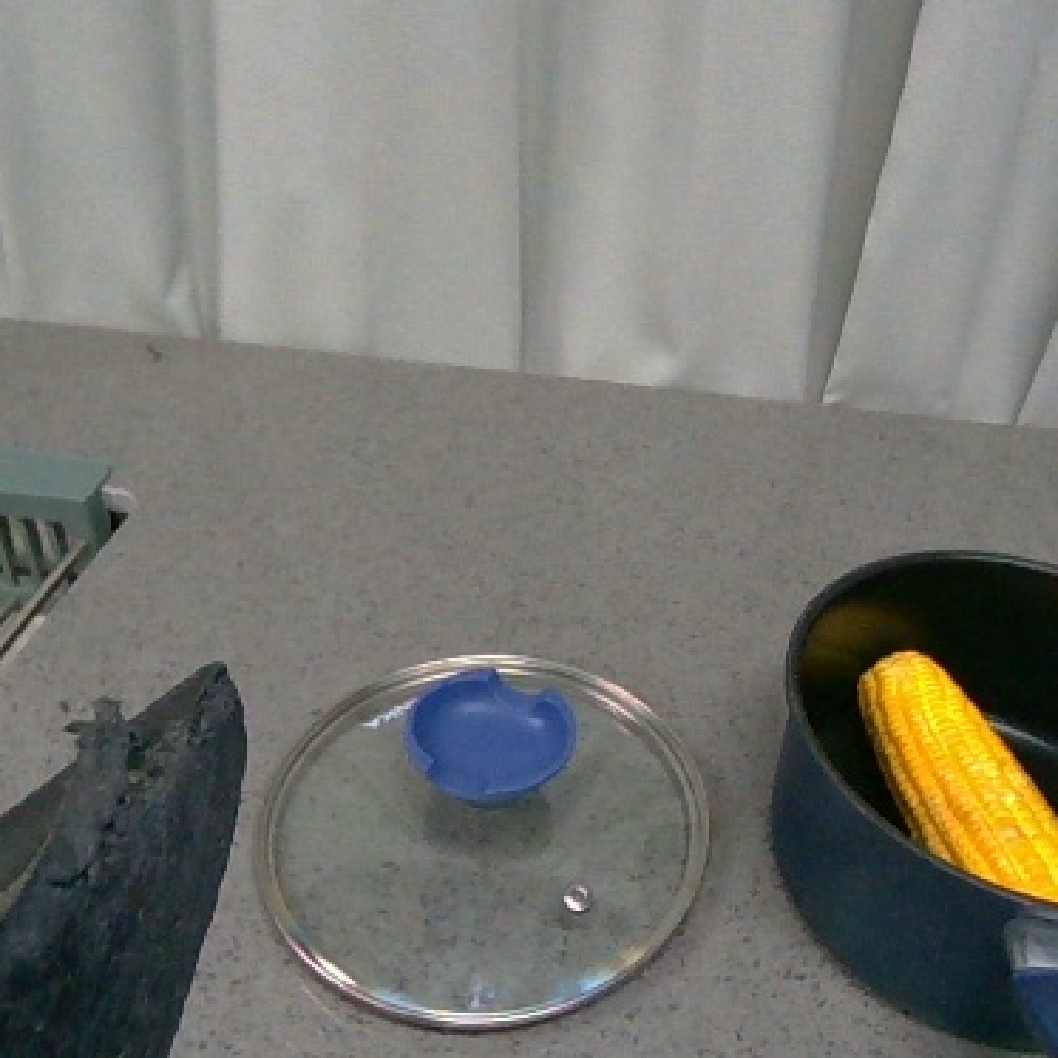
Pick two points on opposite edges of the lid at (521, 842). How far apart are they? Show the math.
Actual size ~ 16.5 cm
Opposite edges: (262, 842), (707, 842)
Size in the image = 707 - 262 = 445 px
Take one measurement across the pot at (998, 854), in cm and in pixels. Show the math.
Actual size ~ 17.9 cm
Opposite edges: (997, 556), (1000, 1044)
Size in the image = sqrt((1000 - 997)**2 + (1044 - 556)**2) = 488 px
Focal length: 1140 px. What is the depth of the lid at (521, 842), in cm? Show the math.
Distance = focal length * actual size / size in the image = 1140 * 16.5 / 445 = 42.3 cm
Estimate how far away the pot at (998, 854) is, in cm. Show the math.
Distance = focal length * actual size / size in the image = 1140 * 17.9 / 488 = 41.8 cm
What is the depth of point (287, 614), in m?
0.531
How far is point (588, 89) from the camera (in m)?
0.643
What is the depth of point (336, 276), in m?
0.720
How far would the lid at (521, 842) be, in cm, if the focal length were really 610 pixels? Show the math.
Distance = focal length * actual size / size in the image = 610 * 16.5 / 445 = 22.6 cm
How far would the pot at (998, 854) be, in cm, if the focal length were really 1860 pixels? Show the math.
Distance = focal length * actual size / size in the image = 1860 * 17.9 / 488 = 68.2 cm
